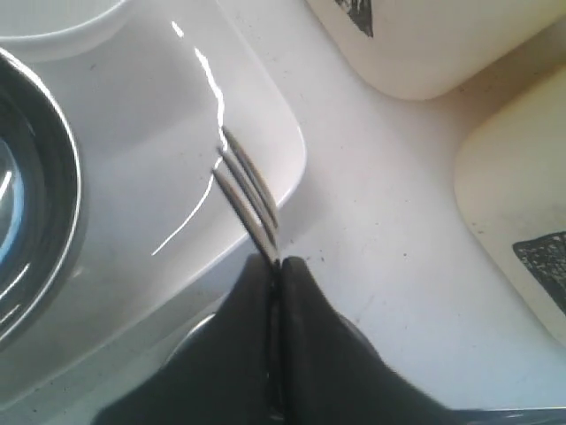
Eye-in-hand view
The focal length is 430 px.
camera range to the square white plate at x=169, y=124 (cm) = 23
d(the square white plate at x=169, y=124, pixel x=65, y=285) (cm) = 9
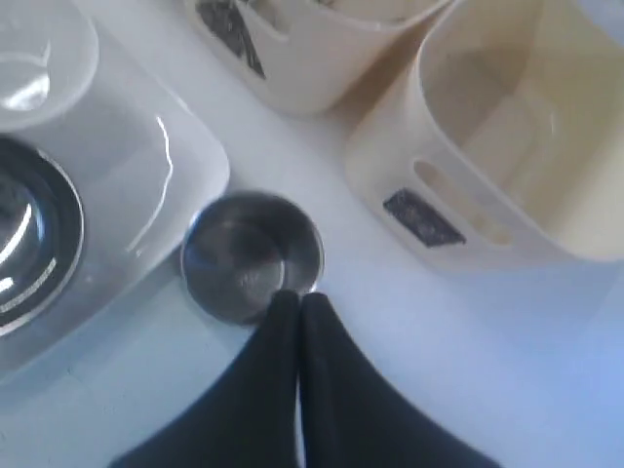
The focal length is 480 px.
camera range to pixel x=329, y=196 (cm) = 38
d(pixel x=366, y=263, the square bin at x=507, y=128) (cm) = 19
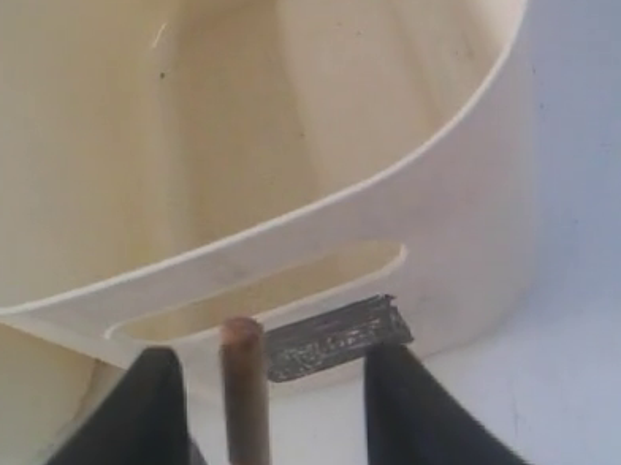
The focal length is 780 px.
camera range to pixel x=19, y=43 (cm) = 29
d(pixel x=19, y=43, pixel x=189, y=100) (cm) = 9
